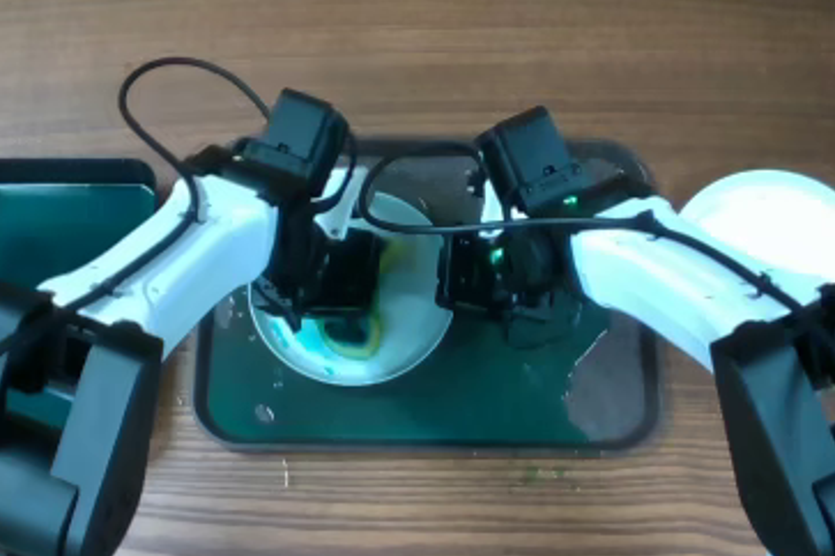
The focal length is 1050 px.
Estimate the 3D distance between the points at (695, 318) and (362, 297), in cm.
31.9
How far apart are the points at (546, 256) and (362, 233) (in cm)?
19.1
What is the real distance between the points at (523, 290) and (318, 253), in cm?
15.9
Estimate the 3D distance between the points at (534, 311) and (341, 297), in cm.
16.0
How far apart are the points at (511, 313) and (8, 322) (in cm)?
45.7
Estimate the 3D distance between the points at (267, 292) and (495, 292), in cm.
18.2
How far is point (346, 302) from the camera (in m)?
0.82
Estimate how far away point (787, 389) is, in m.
0.48
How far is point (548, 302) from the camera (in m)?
0.86
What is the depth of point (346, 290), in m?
0.82
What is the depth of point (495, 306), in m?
0.84
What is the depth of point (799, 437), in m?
0.48
